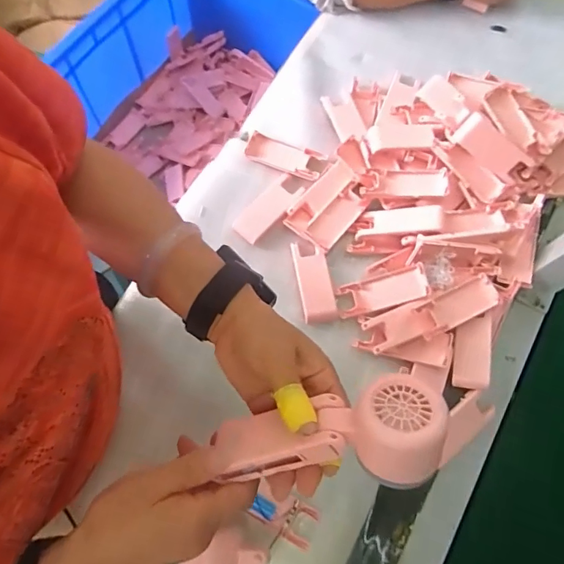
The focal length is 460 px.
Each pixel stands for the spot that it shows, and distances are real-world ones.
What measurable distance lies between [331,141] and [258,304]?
0.317 metres

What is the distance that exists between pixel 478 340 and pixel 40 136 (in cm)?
46.7

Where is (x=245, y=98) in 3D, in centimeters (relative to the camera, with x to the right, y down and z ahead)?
(-7.5, -38.1, 95.0)

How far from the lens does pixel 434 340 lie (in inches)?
19.89

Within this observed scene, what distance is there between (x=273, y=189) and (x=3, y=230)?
0.388m

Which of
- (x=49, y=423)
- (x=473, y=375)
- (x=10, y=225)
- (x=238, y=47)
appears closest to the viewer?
(x=10, y=225)

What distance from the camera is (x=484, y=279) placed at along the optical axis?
526 mm

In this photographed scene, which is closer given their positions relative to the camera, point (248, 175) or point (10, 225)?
point (10, 225)

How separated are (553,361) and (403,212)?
1.705 ft

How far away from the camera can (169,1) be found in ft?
2.867

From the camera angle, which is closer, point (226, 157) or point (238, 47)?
point (226, 157)

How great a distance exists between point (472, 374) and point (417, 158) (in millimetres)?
269

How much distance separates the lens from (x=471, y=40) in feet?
2.239

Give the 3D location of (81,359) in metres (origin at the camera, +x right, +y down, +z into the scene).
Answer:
(-0.126, 0.049, 0.288)

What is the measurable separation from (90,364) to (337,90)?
49.6 cm

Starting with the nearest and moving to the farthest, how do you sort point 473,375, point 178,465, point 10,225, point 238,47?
point 10,225, point 178,465, point 473,375, point 238,47

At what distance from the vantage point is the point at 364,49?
2.200ft

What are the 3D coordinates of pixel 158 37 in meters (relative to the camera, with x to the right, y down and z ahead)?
(-0.243, -0.481, 0.902)

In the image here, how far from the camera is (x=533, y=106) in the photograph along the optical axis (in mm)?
623

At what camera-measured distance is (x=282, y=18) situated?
824mm

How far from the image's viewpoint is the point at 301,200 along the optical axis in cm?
56.1

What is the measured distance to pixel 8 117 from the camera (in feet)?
0.759

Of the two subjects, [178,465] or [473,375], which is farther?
[473,375]
